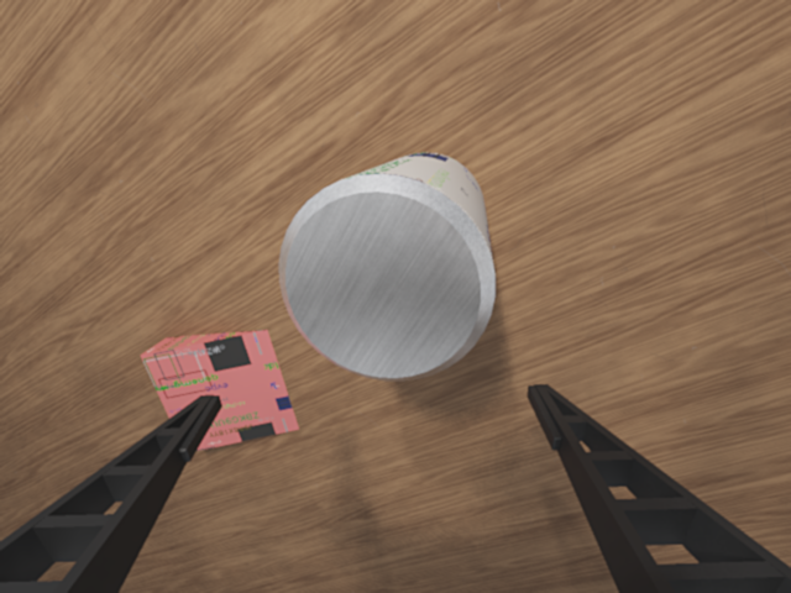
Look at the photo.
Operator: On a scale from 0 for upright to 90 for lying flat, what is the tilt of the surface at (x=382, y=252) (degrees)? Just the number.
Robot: 90
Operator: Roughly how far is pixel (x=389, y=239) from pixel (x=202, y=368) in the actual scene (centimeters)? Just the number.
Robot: 23.1
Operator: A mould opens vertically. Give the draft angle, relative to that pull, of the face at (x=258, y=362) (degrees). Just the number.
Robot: 73
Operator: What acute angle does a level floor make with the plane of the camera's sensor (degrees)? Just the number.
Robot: 25
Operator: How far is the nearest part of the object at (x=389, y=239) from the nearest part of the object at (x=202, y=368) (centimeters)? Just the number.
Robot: 10.6
